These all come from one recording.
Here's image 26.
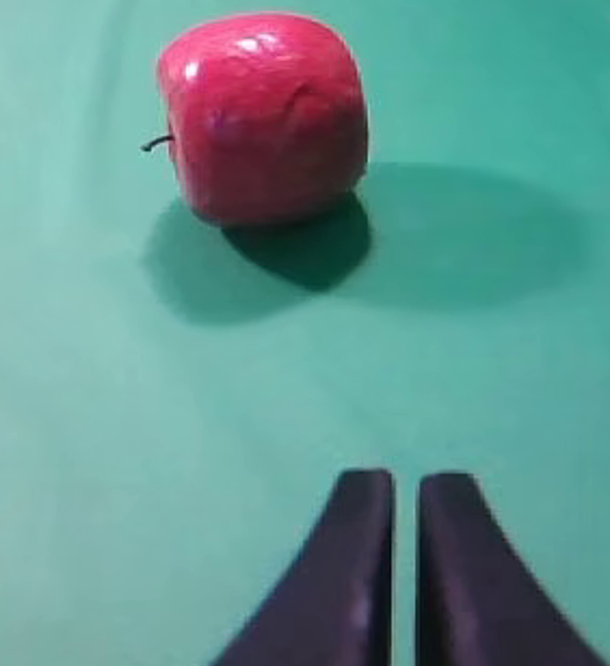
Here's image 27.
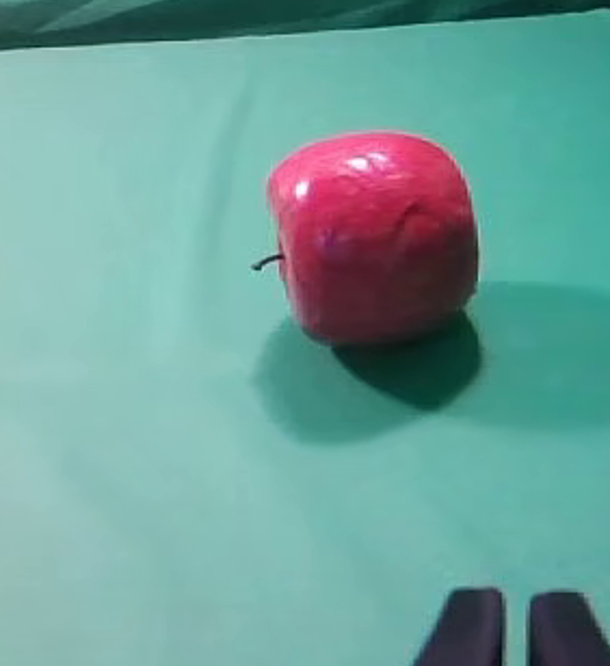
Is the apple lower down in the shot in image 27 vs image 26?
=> Yes.
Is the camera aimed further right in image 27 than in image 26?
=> No.
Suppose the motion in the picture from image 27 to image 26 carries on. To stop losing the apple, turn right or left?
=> Left.
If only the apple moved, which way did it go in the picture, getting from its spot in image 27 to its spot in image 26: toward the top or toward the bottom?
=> Toward the top.
